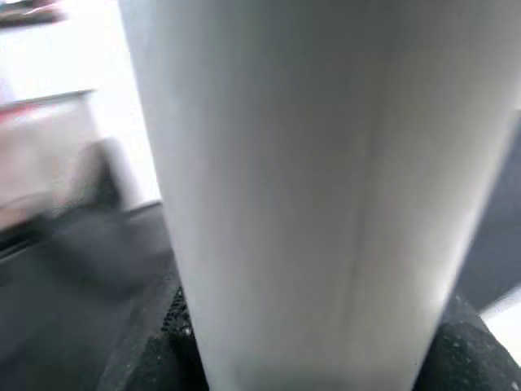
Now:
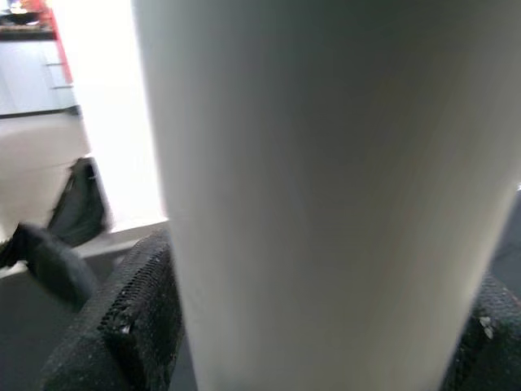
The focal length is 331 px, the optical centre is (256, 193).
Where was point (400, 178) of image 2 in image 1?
out of view
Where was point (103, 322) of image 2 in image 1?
on the gripper
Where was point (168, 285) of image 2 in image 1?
on the gripper
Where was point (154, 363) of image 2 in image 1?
on the gripper
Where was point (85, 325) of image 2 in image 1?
on the gripper
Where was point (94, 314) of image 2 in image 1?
on the gripper
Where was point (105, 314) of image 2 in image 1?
on the gripper
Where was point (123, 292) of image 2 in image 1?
on the gripper
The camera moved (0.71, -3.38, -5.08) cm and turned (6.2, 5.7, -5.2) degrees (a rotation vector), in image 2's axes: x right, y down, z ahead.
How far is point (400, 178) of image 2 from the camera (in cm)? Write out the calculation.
Same point in image 1: out of view, so can't triangulate
Depth by eye ≈ 4.5 cm
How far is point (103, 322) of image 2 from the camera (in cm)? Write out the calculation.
Same point in image 1: it moves with the camera, so can't triangulate
Depth by eye ≈ 6.0 cm
